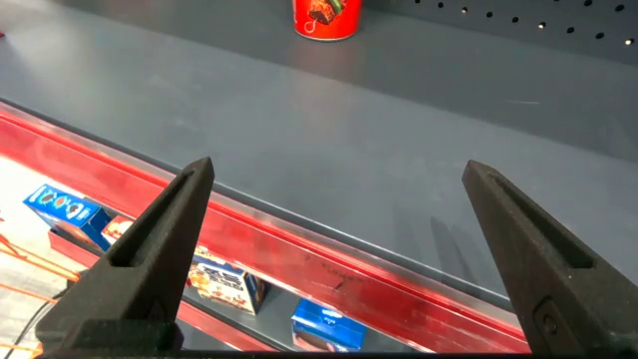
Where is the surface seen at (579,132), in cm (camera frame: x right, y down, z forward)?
(19.0, -3.3, 23.7)

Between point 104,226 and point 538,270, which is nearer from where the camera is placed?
point 538,270

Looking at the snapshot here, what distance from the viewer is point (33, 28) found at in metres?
0.289

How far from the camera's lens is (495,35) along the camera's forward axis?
349 millimetres

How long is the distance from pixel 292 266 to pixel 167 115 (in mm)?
138

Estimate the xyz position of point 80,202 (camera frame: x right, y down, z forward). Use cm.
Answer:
(-38.4, 4.0, 53.8)

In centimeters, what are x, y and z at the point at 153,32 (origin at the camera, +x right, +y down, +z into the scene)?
(-14.5, -13.0, 29.4)

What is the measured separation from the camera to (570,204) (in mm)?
197

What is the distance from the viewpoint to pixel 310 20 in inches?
12.00

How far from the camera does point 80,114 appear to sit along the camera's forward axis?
22.5 cm

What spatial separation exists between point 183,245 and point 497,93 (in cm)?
26.5

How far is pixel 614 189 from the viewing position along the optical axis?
0.669 ft

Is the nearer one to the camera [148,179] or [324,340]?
[148,179]

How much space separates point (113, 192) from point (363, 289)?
17.9 cm

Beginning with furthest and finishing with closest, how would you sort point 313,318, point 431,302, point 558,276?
point 313,318 → point 431,302 → point 558,276

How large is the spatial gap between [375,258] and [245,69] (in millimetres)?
186

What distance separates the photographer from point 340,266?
17.7cm

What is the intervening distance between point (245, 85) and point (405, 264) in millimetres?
178

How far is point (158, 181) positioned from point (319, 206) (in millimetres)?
103

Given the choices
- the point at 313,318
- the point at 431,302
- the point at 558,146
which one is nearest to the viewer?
the point at 431,302

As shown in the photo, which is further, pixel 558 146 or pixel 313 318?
pixel 313 318

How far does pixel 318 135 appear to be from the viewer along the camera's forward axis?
0.748ft

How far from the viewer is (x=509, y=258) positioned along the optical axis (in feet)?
0.310
